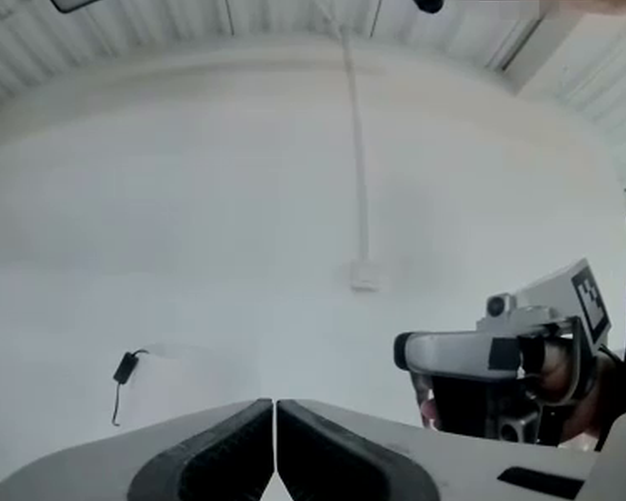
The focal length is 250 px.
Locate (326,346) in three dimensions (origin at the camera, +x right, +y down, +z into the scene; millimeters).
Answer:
(42, 264, 671)

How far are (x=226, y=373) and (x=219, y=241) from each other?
0.389 metres

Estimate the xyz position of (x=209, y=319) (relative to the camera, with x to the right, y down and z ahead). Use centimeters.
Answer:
(-29.4, 19.8, 66.3)

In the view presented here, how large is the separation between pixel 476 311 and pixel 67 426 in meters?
1.471

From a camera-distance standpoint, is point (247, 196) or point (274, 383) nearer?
point (274, 383)

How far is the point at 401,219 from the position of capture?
0.770 metres

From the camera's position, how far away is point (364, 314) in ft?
2.294

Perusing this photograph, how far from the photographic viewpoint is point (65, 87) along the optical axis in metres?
0.846

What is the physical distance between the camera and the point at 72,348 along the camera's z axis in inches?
23.38

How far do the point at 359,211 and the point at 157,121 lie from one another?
2.662 ft

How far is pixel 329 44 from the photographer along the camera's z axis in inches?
36.81

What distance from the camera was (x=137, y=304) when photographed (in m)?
0.653

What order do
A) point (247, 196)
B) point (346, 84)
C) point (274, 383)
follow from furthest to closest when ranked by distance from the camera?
point (346, 84), point (247, 196), point (274, 383)

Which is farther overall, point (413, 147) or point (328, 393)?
point (413, 147)

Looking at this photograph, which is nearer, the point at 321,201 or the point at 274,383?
the point at 274,383

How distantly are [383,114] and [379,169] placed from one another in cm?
23.4

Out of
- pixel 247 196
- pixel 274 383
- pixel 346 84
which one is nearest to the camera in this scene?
pixel 274 383

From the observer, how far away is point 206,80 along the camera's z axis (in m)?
0.856

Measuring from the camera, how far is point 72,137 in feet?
2.544

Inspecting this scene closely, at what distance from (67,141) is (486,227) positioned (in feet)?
5.560

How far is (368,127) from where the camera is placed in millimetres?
839

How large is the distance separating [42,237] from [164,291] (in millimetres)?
647

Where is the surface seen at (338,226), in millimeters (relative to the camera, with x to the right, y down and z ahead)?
(74, -72, 751)
